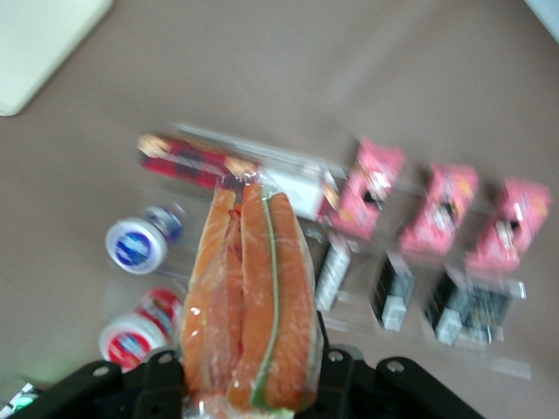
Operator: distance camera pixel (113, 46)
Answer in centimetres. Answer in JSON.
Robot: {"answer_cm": 47.3}
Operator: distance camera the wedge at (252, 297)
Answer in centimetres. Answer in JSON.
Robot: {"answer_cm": 11.7}
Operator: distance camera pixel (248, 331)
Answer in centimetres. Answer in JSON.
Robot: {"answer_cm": 10.7}
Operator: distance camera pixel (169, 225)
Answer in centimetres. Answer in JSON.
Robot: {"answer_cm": 40.3}
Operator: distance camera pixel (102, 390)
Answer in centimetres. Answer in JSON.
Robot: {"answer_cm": 9.6}
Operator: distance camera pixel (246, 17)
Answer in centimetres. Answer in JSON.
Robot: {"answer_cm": 46.0}
